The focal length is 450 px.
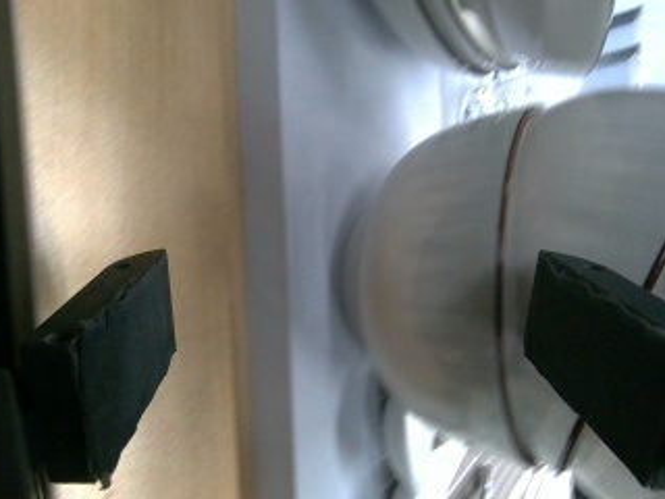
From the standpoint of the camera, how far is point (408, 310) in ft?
0.43

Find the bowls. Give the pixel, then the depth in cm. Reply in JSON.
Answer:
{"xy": [441, 312], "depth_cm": 12.5}

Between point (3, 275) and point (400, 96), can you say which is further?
point (400, 96)

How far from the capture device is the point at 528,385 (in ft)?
0.34

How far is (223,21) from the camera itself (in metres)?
0.14

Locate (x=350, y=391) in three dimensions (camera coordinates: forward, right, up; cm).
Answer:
(17.4, 0.6, -5.5)

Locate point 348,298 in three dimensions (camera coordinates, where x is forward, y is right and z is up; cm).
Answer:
(16.6, 0.5, -1.8)

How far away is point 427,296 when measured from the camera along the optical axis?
12.7 cm

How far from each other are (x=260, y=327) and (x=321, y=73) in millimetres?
91

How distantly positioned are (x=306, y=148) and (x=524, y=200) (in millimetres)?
72

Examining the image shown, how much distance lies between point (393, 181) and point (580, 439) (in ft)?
0.27

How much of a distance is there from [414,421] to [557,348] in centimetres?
11.6

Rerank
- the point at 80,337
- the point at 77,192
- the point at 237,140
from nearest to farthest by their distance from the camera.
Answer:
the point at 80,337
the point at 77,192
the point at 237,140

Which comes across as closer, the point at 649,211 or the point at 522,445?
the point at 649,211

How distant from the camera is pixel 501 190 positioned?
0.390 ft

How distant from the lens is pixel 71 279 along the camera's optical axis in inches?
4.19

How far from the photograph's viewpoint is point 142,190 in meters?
0.12

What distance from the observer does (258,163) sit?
147 millimetres
